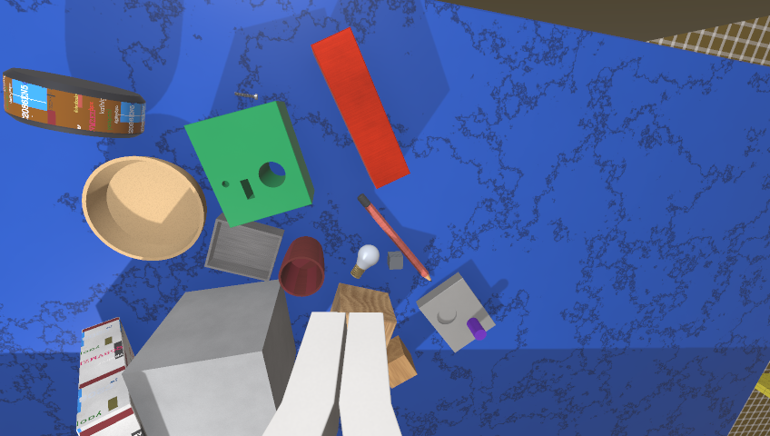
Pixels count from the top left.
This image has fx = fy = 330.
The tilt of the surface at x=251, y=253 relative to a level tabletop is 0°.
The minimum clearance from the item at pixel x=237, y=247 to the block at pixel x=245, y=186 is 0.9 centimetres.
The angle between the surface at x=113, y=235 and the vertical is 11°.
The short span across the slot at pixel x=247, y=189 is 0.7 centimetres.
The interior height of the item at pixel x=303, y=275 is 5.4 centimetres.
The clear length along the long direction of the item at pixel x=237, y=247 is 6.3 centimetres.
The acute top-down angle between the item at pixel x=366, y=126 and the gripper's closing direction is 66°.
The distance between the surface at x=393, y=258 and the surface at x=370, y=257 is 3.1 centimetres.
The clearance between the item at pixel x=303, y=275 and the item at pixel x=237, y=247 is 0.9 centimetres.
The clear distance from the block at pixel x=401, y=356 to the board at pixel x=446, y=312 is 4.7 centimetres.
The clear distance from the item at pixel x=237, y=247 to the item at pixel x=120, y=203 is 0.9 centimetres.
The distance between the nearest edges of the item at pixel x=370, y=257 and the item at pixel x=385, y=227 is 2.0 centimetres.
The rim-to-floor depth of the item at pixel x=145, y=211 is 2.3 centimetres.
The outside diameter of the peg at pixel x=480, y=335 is 1.6 centimetres.
